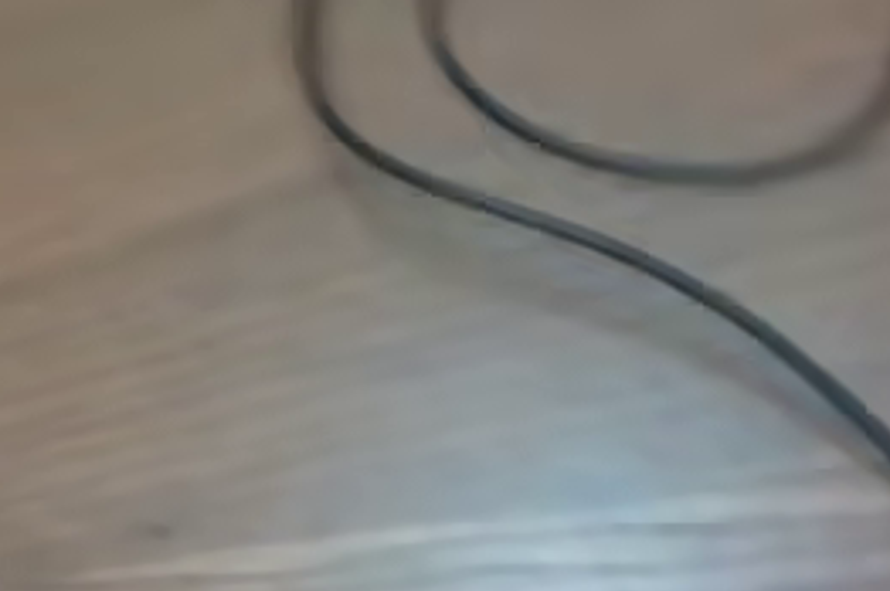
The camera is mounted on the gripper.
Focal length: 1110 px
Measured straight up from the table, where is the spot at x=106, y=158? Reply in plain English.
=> Relative to the table, the height of the spot at x=106, y=158 is 0.0 centimeters.
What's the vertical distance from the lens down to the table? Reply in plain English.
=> The lens's height over the table is 29.7 centimeters.
